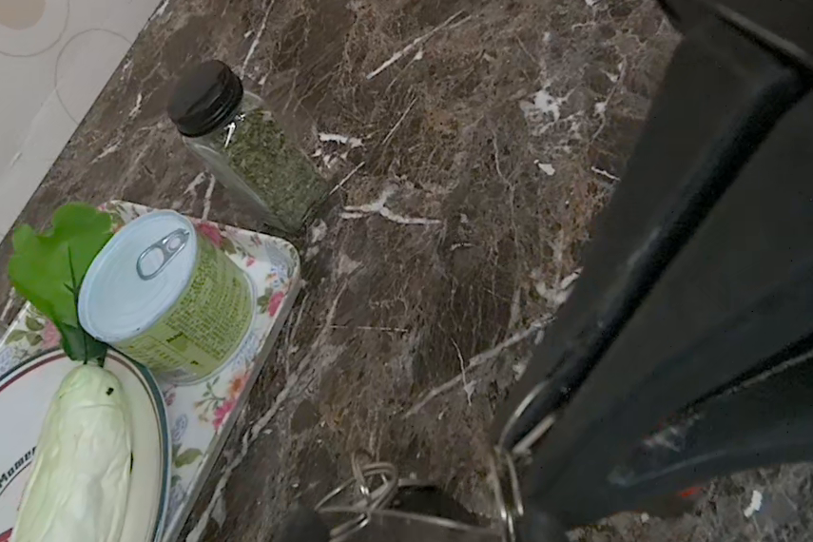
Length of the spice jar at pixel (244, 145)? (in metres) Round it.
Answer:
About 0.11 metres
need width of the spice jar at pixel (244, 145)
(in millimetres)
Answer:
About 47 millimetres
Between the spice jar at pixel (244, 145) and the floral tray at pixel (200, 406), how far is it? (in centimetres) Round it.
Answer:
About 14 centimetres
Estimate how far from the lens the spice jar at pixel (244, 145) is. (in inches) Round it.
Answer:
About 14 inches
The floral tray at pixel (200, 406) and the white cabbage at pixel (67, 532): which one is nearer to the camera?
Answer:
The white cabbage
